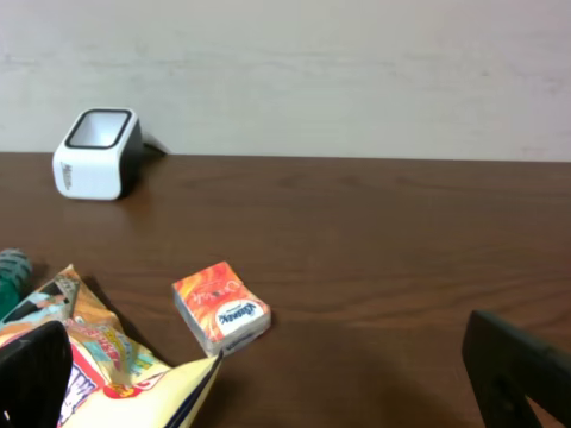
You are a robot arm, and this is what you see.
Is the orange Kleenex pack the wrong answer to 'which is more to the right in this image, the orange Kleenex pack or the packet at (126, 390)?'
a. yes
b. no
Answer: b. no
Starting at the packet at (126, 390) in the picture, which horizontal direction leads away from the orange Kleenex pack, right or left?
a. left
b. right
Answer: a. left
